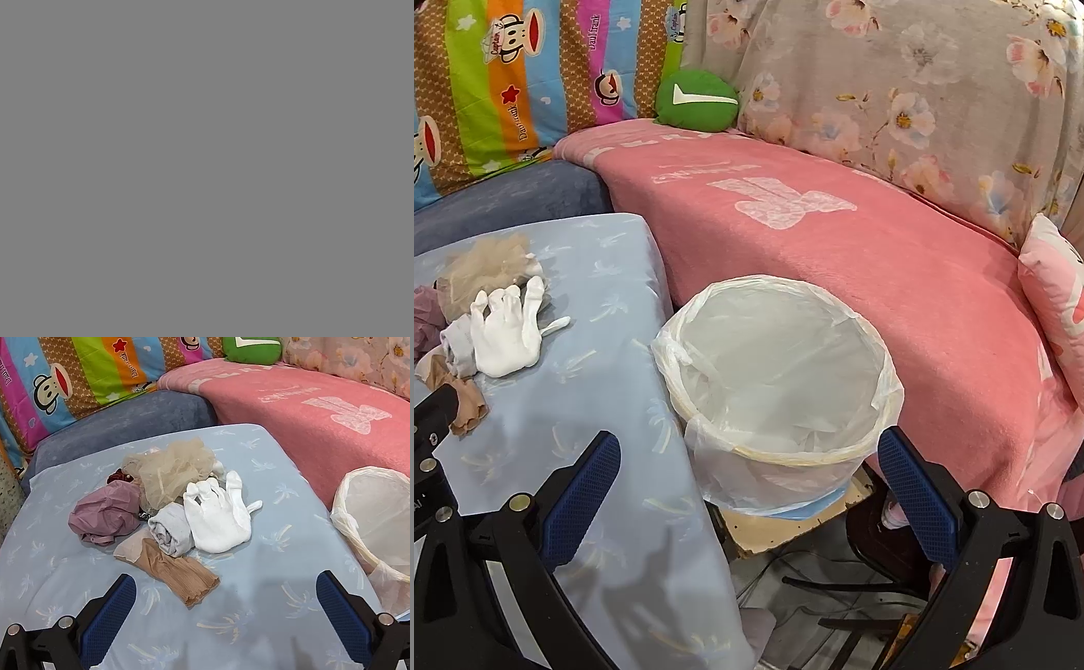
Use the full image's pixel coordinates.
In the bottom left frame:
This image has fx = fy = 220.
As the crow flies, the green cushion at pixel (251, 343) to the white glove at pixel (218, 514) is 121.7cm.
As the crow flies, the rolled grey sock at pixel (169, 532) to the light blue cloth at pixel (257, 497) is 15.2cm.
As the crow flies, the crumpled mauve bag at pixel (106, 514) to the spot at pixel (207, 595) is 16.3cm.
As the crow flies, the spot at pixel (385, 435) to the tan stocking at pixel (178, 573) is 52.9cm.
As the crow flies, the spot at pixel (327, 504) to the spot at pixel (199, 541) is 38.8cm.
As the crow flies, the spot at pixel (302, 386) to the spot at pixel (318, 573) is 72.5cm.
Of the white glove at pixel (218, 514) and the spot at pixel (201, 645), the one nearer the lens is the spot at pixel (201, 645).
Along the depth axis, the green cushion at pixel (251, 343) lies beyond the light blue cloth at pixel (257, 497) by 67.2cm.
